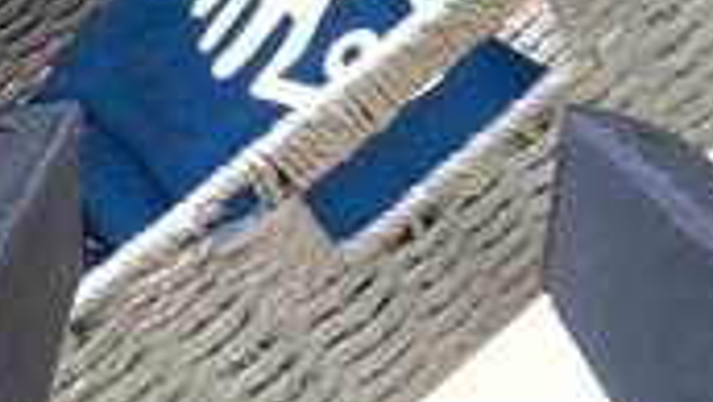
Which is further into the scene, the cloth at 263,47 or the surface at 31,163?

Between the cloth at 263,47 and the surface at 31,163, the more distant from the lens is the cloth at 263,47.

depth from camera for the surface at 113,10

From the viewpoint of this photo, the surface at 113,10 is 380 millimetres away.

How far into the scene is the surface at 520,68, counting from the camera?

The camera is separated from the surface at 520,68 by 287 millimetres.

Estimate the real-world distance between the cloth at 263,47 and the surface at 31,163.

Straight-line distance, the cloth at 263,47 to the surface at 31,163: 258 millimetres.

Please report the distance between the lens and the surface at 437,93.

By my estimate, the surface at 437,93 is 287 millimetres from the camera.

